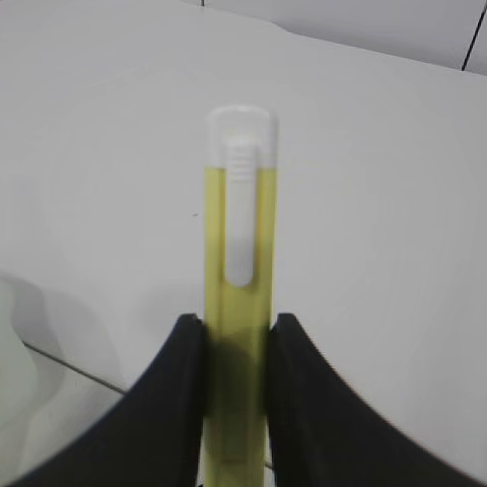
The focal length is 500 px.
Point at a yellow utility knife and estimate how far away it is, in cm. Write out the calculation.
Pixel: (241, 169)
Endpoints: (205, 295), (271, 297)
Apparent size = √((271 − 205)² + (297 − 295)²) = 66 px
True size ≈ 1.4 cm
Depth = focal length × true size / apparent size = 500 × 1.4 / 66 = 10.6 cm
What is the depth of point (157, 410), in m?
0.077
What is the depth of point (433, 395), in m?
0.330
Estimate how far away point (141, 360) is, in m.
0.342
